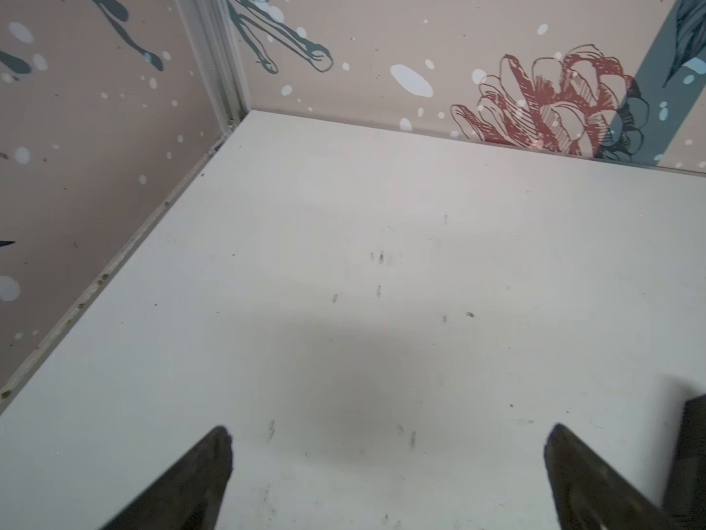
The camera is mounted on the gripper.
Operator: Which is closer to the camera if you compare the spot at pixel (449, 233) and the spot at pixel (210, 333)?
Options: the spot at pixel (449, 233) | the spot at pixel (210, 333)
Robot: the spot at pixel (210, 333)
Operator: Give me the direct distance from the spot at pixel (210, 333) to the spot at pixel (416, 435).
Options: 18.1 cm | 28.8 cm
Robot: 18.1 cm
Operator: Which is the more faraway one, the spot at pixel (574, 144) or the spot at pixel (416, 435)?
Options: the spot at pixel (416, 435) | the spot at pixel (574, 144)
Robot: the spot at pixel (574, 144)
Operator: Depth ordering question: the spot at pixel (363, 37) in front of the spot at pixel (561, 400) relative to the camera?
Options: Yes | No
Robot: No
